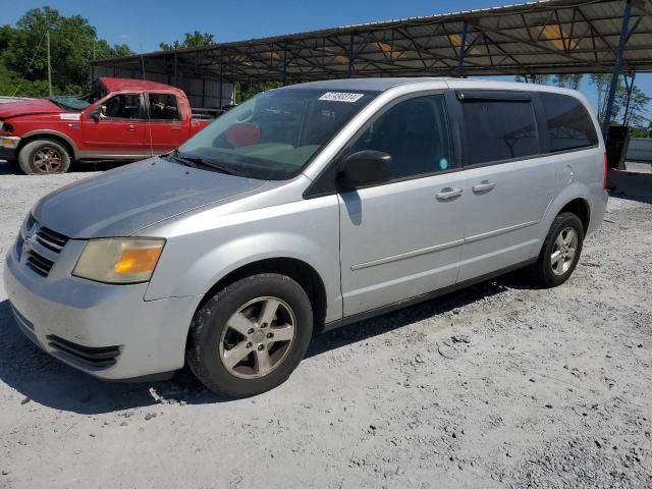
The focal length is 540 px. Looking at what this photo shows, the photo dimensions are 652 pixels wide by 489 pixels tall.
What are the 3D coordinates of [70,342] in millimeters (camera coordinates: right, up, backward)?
(-1249, -481, -2629)

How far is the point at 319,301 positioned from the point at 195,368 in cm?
82

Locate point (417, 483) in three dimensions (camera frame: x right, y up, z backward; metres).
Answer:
(0.41, -1.07, -2.40)

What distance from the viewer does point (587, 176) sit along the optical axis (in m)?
4.89

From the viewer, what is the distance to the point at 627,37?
39.2 feet

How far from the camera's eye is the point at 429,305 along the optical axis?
14.7ft

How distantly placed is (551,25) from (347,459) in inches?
617

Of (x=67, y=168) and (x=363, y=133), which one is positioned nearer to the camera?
(x=363, y=133)

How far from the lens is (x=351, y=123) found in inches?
128

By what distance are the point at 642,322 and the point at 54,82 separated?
5112 centimetres

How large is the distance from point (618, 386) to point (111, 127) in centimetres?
939

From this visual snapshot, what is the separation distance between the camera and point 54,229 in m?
2.79

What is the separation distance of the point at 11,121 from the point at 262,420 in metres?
8.54

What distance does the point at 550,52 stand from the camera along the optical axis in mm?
15969

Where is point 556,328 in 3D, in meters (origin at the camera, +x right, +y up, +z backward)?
(1.78, -0.65, -4.15)

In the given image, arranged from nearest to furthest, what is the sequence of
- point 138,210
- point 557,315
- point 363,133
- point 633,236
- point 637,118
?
point 138,210 → point 363,133 → point 557,315 → point 633,236 → point 637,118

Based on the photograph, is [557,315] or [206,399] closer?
[206,399]

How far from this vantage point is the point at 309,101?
3.71m

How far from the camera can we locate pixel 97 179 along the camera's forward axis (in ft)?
11.4

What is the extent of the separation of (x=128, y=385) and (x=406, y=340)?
73.3 inches

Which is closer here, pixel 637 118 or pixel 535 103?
pixel 535 103

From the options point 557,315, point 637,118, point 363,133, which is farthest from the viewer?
point 637,118

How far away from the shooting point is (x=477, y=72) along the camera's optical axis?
21.4 m
